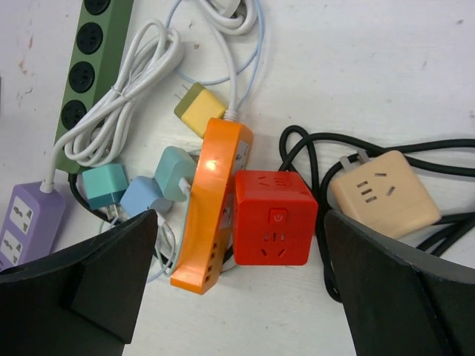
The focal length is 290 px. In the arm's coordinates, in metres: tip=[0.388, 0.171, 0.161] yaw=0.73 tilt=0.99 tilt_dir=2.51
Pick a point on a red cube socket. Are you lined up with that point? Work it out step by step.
Red cube socket: pixel (274, 219)
Going straight down, the gripper lands at: (269, 214)
Gap right in the picture ≈ 0.003 m
Gap up in the picture ≈ -0.004 m
Picture right, in the arm's axes = (cos(yaw), sin(yaw)) = (cos(0.73), sin(0.73)) = (0.745, 0.667)
Picture up, in the arm's axes = (-sin(yaw), cos(yaw)) = (-0.667, 0.745)
Move = gap right · picture right + gap up · picture up = 0.003 · (0.745, 0.667) + (-0.004) · (-0.667, 0.745) = (0.005, -0.001) m
Goal = tip + move = (0.388, 0.171) + (0.005, -0.001) = (0.393, 0.170) m
Length of the move = √(0.005² + (-0.001)²) = 0.005 m
Lined up (within 0.02 m)? 0.005 < 0.02, so yes
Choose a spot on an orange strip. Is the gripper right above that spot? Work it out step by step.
Orange strip: pixel (211, 208)
Going straight down, the gripper lands at: (269, 214)
Gap right in the picture ≈ -0.056 m
Gap up in the picture ≈ 0.003 m
Picture right, in the arm's axes = (cos(yaw), sin(yaw)) = (cos(0.73), sin(0.73)) = (0.745, 0.667)
Picture up, in the arm's axes = (-sin(yaw), cos(yaw)) = (-0.667, 0.745)
Move = gap right · picture right + gap up · picture up = -0.056 · (0.745, 0.667) + 0.003 · (-0.667, 0.745) = (-0.044, -0.035) m
Goal = tip + move = (0.388, 0.171) + (-0.044, -0.035) = (0.344, 0.136) m
Length of the move = √((-0.044)² + (-0.035)²) = 0.056 m
Lined up (within 0.02 m)? 0.056 ≥ 0.02, so no
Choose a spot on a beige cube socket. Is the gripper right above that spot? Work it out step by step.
Beige cube socket: pixel (382, 193)
Going straight down, the gripper lands at: (269, 214)
Gap right in the picture ≈ 0.079 m
Gap up in the picture ≈ 0.015 m
Picture right, in the arm's axes = (cos(yaw), sin(yaw)) = (cos(0.73), sin(0.73)) = (0.745, 0.667)
Picture up, in the arm's axes = (-sin(yaw), cos(yaw)) = (-0.667, 0.745)
Move = gap right · picture right + gap up · picture up = 0.079 · (0.745, 0.667) + 0.015 · (-0.667, 0.745) = (0.049, 0.064) m
Goal = tip + move = (0.388, 0.171) + (0.049, 0.064) = (0.437, 0.235) m
Length of the move = √(0.049² + 0.064²) = 0.081 m
Lined up (within 0.02 m)? 0.081 ≥ 0.02, so no
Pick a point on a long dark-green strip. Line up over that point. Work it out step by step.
Long dark-green strip: pixel (93, 67)
Going straight down, the gripper lands at: (269, 214)
Gap right in the picture ≈ -0.211 m
Gap up in the picture ≈ 0.162 m
Picture right, in the arm's axes = (cos(yaw), sin(yaw)) = (cos(0.73), sin(0.73)) = (0.745, 0.667)
Picture up, in the arm's axes = (-sin(yaw), cos(yaw)) = (-0.667, 0.745)
Move = gap right · picture right + gap up · picture up = -0.211 · (0.745, 0.667) + 0.162 · (-0.667, 0.745) = (-0.265, -0.020) m
Goal = tip + move = (0.388, 0.171) + (-0.265, -0.020) = (0.123, 0.151) m
Length of the move = √((-0.265)² + (-0.020)²) = 0.266 m
Already lined up (within 0.02 m)? 0.266 ≥ 0.02, so no
